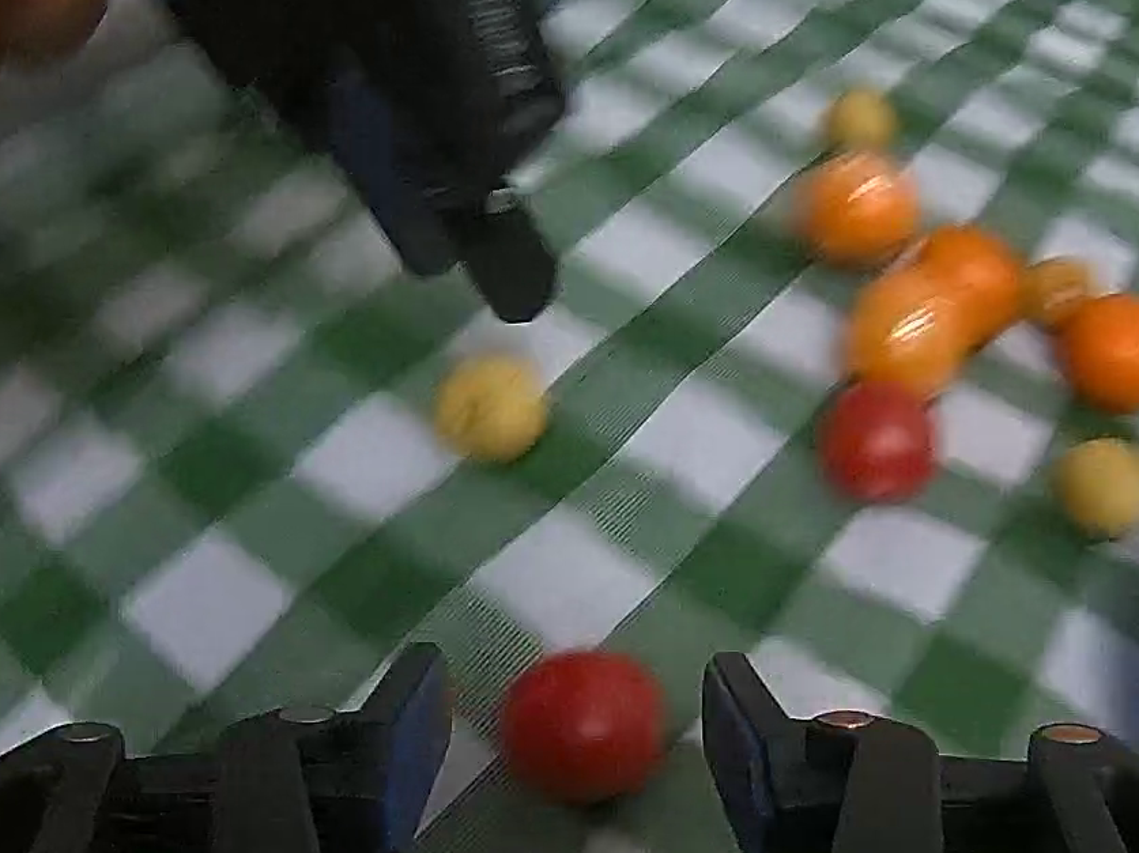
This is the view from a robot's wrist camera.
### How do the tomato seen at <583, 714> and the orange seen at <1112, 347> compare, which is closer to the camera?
tomato

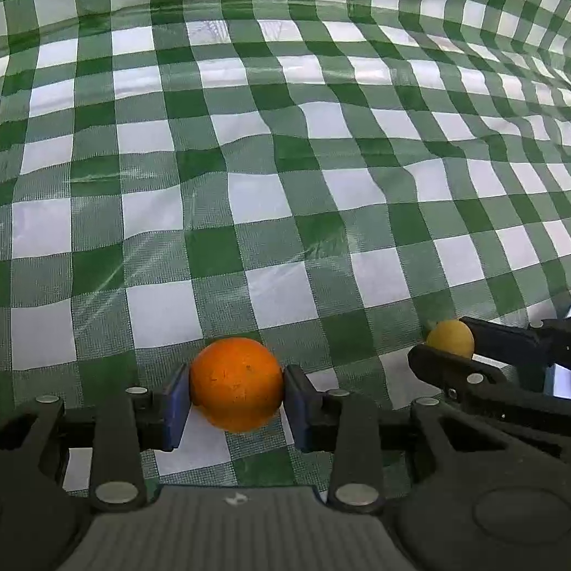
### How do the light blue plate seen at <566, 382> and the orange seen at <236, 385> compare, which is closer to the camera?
orange

